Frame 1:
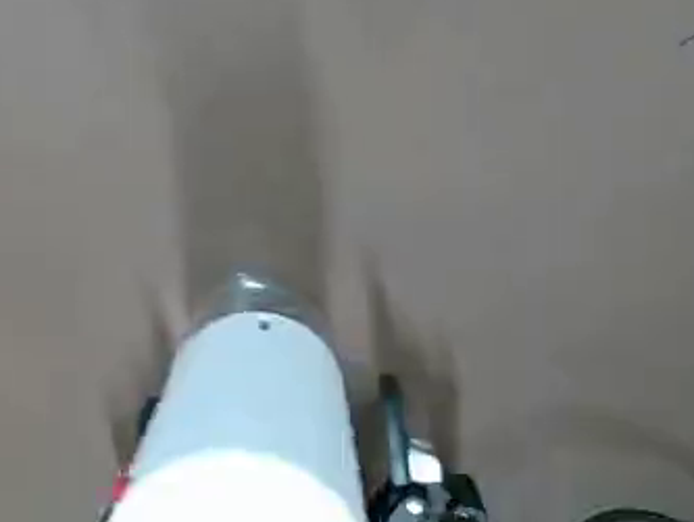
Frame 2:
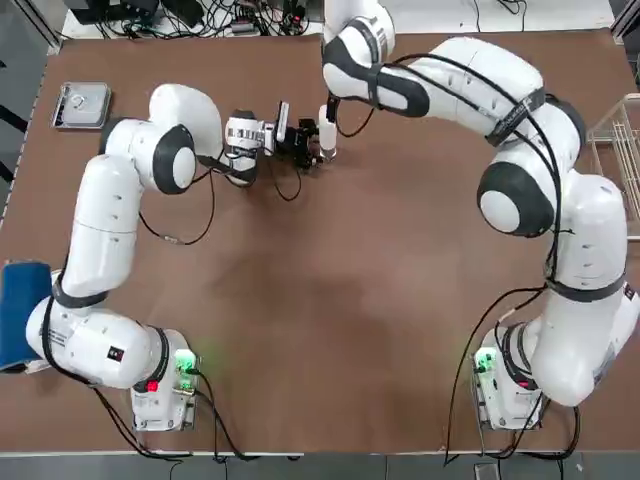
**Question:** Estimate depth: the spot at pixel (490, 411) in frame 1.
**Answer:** approximately 36.1 cm

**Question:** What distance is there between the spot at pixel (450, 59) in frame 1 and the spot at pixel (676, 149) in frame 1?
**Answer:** approximately 9.9 cm

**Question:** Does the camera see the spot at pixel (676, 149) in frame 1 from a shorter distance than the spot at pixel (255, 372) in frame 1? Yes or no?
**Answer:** no

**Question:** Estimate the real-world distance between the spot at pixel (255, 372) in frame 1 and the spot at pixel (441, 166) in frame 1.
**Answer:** approximately 15.8 cm

